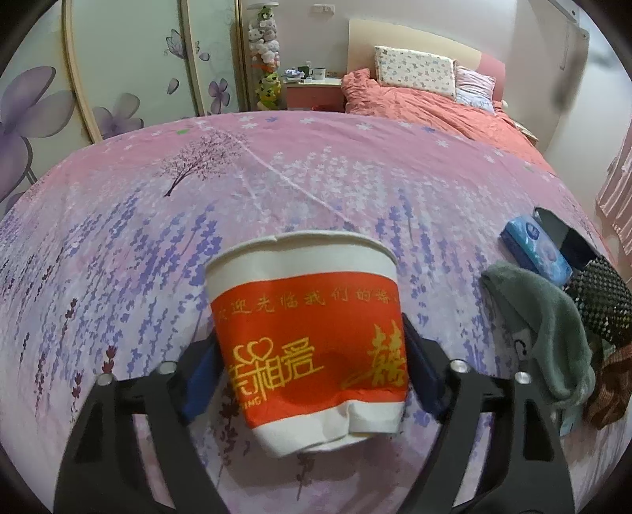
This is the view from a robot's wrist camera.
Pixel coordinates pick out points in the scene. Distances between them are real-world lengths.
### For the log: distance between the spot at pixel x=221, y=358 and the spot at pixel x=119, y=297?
106 mm.

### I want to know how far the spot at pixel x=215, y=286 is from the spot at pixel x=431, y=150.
279 mm.

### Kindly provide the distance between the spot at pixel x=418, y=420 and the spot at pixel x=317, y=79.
2027 mm.

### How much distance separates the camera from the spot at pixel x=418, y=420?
93 mm.

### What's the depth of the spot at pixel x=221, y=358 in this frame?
90 mm.

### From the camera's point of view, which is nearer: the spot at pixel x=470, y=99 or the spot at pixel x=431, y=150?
The spot at pixel x=431, y=150.

